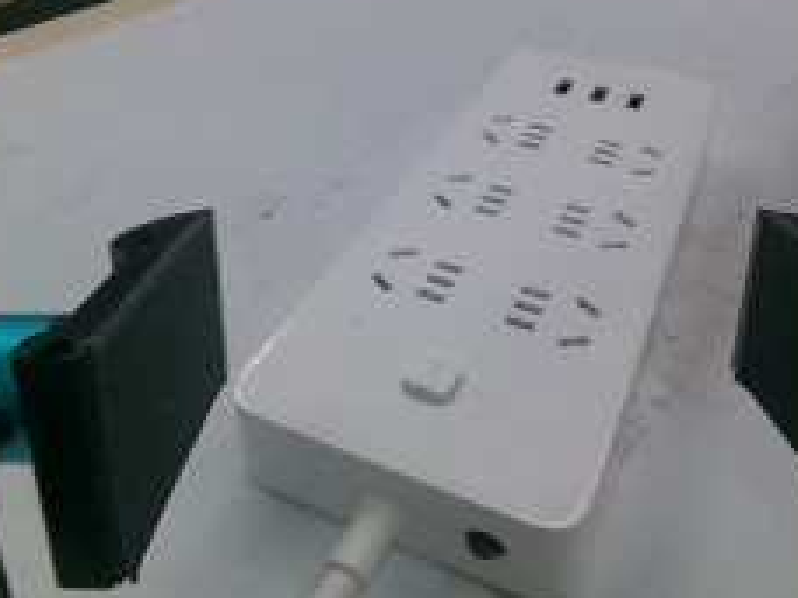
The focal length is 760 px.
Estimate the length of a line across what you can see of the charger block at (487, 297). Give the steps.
Physical size: about 8.3 cm
Endpoints: (349, 250), (637, 349)
Size in the image = sqrt((637 - 349)^2 + (349 - 250)^2) = 305 px
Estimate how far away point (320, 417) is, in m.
0.17
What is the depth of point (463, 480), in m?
0.16
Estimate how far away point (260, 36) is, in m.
0.41
